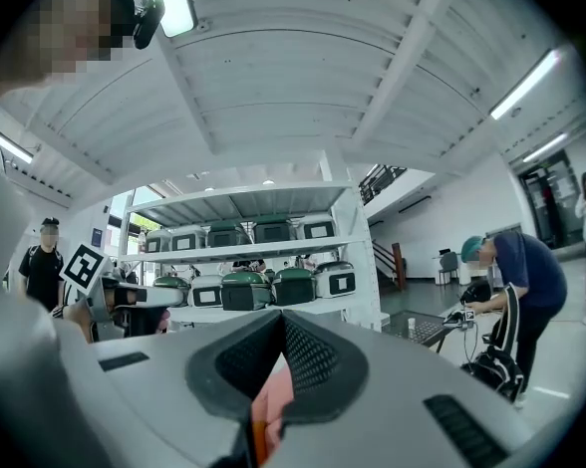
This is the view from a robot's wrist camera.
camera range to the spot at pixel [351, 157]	6.3 ft
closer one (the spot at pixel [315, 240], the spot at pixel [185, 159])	The spot at pixel [315, 240]
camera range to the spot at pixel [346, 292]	3.5 ft
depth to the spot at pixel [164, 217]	4.0 ft
